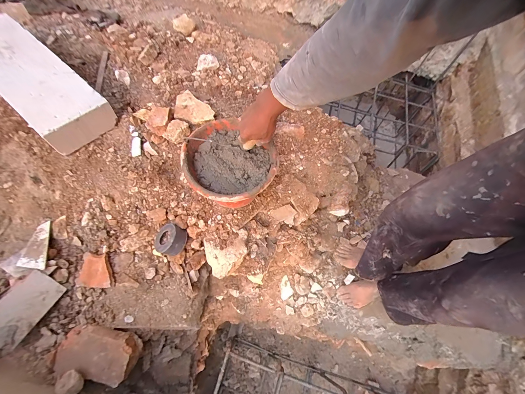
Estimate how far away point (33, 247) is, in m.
0.64
